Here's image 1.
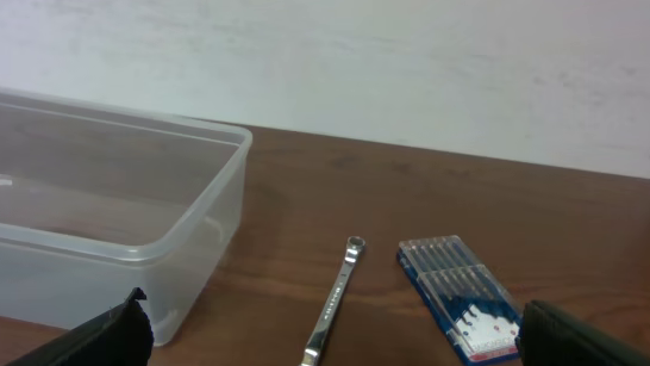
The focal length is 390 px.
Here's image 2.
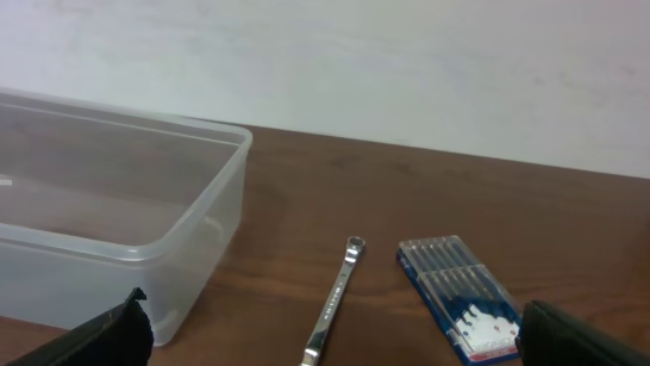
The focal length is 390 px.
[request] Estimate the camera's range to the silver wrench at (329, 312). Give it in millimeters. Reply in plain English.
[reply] 311 mm from the camera.
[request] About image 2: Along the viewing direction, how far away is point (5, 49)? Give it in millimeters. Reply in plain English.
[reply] About 573 mm from the camera.
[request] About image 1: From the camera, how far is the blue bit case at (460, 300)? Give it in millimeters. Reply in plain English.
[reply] It's roughly 329 mm from the lens.
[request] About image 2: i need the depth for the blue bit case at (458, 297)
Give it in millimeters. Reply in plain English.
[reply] 331 mm.
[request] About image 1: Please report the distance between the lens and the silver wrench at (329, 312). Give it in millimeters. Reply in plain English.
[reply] I'd say 312 mm.
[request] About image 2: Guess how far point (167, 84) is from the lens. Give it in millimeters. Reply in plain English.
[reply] 581 mm or so.
